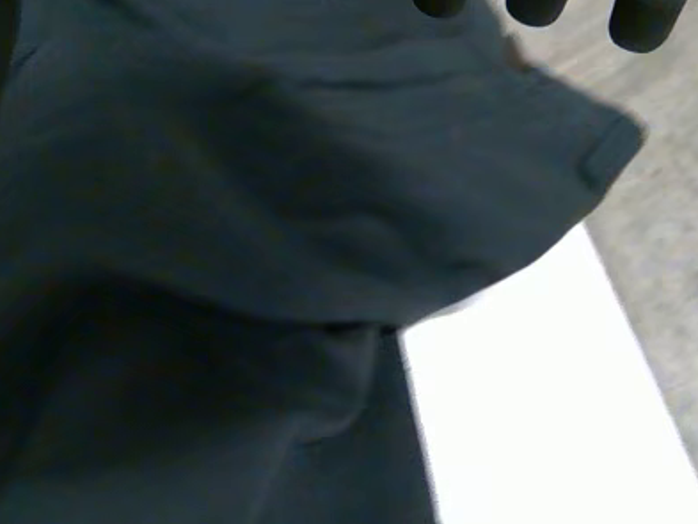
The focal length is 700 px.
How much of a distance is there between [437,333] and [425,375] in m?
0.030

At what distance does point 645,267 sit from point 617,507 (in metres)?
0.217

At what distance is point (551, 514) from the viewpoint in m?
0.337

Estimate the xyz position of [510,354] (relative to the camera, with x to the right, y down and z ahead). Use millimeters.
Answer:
(86, 49, 377)

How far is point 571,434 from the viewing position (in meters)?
0.389

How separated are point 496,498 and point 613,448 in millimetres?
150

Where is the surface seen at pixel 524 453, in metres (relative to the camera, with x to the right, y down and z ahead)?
(0.085, 0.093, 0.344)

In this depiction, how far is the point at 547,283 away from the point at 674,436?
169 mm

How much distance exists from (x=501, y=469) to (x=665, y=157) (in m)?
0.326

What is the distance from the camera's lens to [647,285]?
547mm

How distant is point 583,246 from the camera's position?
55.2 centimetres

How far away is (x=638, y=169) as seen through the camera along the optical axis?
0.551 meters

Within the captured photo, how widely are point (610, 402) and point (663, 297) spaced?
0.426 ft

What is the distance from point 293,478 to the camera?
0.226m

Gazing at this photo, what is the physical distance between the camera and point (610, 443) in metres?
0.427

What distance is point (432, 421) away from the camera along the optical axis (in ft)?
0.980

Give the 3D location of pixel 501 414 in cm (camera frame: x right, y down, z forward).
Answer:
(7.4, 7.4, 34.4)

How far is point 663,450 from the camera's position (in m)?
0.493
